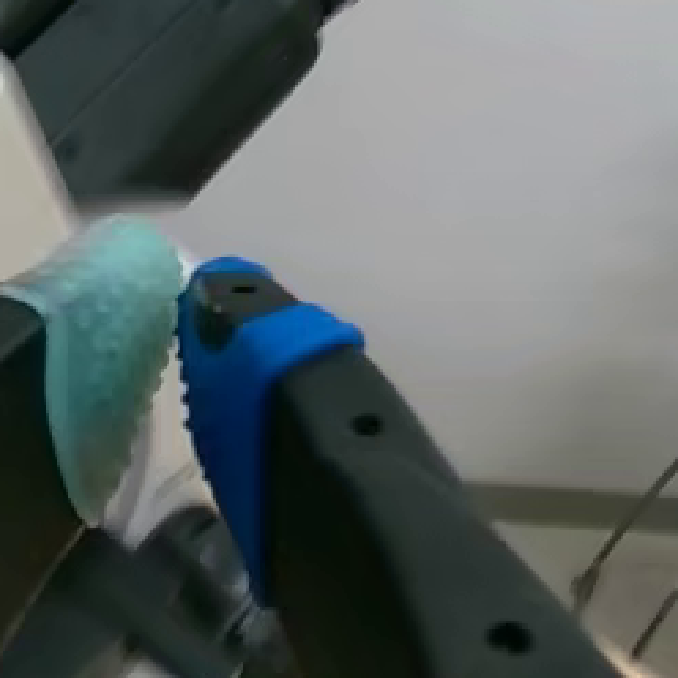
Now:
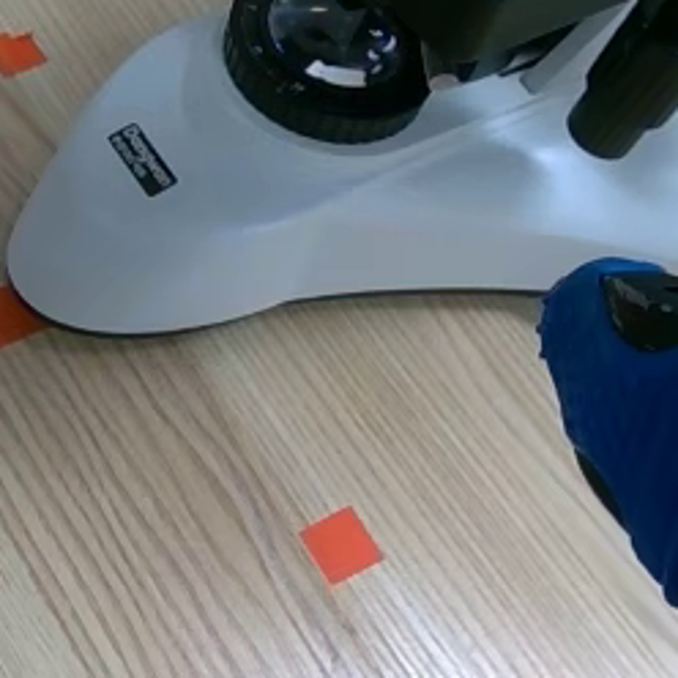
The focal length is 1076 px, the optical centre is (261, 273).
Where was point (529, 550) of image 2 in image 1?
out of view
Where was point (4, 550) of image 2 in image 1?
out of view
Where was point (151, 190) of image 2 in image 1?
out of view
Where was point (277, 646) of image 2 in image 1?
out of view
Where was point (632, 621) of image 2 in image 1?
out of view
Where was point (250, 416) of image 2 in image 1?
out of view
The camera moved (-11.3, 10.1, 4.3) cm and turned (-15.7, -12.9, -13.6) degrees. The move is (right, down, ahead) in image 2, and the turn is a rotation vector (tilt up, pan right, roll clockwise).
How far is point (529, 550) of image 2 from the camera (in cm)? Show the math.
In image 1: out of view, so can't triangulate
Depth by eye ≈ 33.5 cm
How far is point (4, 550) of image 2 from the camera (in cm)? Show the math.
In image 1: out of view, so can't triangulate
Depth by eye ≈ 29.6 cm
